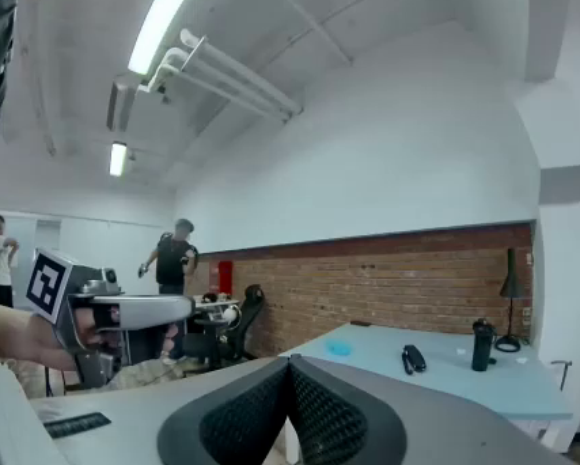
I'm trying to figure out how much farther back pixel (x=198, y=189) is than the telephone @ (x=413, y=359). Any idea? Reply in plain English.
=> That's about 3.03 m.
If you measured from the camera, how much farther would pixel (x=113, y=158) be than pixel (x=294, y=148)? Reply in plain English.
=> 0.71 m.
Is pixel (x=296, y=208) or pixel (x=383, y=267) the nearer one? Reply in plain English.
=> Pixel (x=383, y=267) is nearer the lens.
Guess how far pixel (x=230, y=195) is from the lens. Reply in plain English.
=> Somewhere near 2.85 m.
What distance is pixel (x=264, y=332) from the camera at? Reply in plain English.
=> The camera is 2.21 m from pixel (x=264, y=332).
